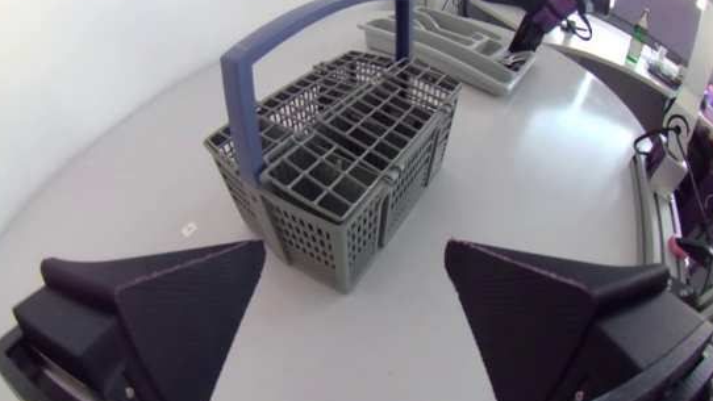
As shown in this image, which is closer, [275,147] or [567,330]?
[567,330]

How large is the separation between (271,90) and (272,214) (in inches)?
14.29

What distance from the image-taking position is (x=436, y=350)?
229 millimetres

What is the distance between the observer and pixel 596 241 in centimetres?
28.5

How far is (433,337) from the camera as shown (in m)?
0.237

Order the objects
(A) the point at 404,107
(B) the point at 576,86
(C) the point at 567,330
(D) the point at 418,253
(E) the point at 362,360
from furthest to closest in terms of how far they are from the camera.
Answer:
(B) the point at 576,86
(D) the point at 418,253
(A) the point at 404,107
(E) the point at 362,360
(C) the point at 567,330

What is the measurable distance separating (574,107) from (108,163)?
902mm

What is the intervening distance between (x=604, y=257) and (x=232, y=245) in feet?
1.290

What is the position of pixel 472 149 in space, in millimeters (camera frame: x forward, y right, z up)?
(391, 163, 69)

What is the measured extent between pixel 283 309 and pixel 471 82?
493 millimetres

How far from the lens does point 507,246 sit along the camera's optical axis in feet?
0.958

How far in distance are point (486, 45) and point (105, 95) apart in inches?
33.15

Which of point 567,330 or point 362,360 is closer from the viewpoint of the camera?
point 567,330

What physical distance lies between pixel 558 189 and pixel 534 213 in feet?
0.227

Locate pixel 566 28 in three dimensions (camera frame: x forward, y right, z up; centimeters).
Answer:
(90.0, 93.0, 72.5)

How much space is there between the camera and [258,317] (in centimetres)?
24.9

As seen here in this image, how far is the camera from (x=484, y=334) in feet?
0.257

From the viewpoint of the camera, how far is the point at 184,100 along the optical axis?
1.609ft

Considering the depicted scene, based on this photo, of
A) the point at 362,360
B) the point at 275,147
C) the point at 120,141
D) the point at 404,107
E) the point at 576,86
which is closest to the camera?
the point at 275,147

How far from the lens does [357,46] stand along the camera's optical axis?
622 mm

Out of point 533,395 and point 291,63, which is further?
point 291,63

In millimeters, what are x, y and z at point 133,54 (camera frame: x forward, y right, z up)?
(419, -449, 279)

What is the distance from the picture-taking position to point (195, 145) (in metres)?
0.401
